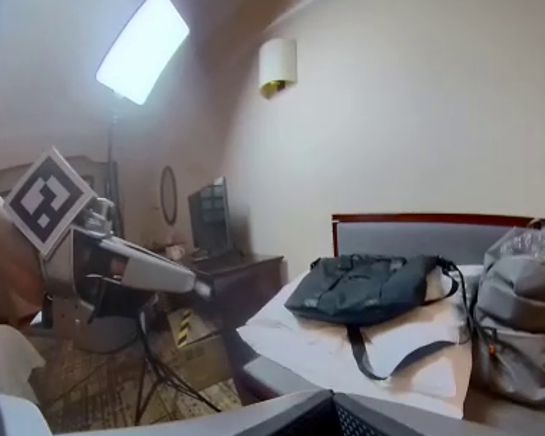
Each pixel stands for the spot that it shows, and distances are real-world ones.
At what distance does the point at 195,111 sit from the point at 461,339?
8.581 ft

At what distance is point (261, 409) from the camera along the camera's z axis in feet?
0.232

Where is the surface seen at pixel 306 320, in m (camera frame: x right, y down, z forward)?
(0.101, 0.331, 0.648)

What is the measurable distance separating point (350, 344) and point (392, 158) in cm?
67.6

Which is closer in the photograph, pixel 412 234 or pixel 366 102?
pixel 412 234

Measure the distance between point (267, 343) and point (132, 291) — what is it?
57.4cm

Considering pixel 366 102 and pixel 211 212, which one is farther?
pixel 211 212

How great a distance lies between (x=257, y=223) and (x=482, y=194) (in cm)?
120.9

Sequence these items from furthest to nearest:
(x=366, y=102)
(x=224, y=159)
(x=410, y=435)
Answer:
(x=224, y=159), (x=366, y=102), (x=410, y=435)

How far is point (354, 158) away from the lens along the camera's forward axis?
2.860ft

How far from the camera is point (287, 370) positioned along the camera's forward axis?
20.20 inches

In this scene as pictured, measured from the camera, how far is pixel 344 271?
70.8cm

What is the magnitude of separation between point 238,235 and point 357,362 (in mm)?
1321

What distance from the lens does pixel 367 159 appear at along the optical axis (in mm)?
825

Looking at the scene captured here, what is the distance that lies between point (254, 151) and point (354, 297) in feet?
3.847

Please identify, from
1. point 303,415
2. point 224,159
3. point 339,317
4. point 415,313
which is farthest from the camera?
point 224,159

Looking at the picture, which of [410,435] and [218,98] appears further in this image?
[218,98]

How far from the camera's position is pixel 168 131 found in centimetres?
292.7

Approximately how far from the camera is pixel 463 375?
238 mm

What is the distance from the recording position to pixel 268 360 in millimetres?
576

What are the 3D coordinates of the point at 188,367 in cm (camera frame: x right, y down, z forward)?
(-50.8, 77.3, 101.2)

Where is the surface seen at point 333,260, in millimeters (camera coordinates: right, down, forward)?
(227, 155, 786)

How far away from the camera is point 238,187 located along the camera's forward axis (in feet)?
5.306
